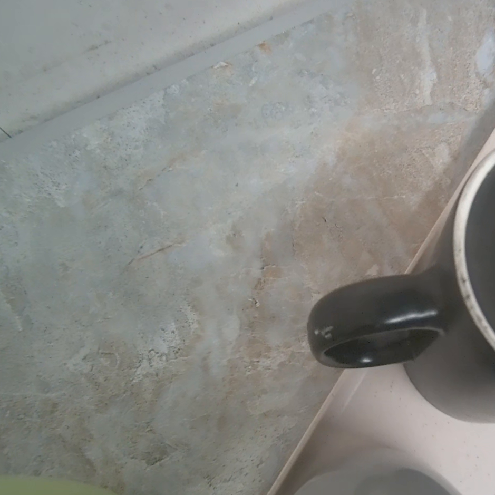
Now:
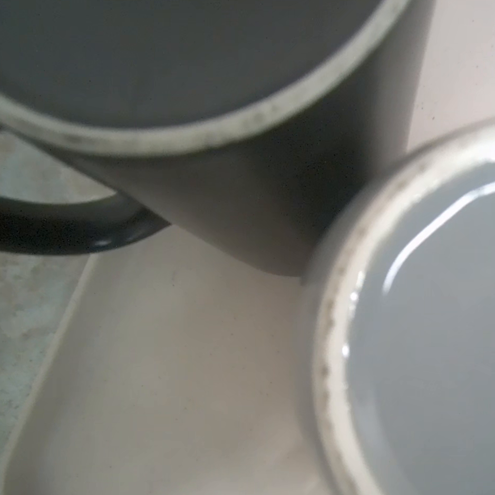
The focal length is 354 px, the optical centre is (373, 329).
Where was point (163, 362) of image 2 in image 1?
[376, 451]
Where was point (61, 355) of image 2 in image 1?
[306, 435]
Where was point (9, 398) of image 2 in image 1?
[241, 465]
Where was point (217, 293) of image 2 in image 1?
[423, 401]
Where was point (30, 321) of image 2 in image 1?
[271, 403]
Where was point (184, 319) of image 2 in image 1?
[396, 418]
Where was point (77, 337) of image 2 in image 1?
[317, 422]
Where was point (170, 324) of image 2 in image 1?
[385, 421]
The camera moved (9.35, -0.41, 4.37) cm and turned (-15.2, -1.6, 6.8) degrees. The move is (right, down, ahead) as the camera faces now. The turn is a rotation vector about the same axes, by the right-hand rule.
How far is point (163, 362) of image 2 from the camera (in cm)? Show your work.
Match in image 1: (376, 451)
Lens distortion: small, but non-square pixels can throw off triangulation
Estimated depth ≈ 14.0 cm
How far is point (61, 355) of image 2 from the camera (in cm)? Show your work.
Match in image 1: (306, 435)
Lens distortion: small, but non-square pixels can throw off triangulation
Estimated depth ≈ 13.3 cm
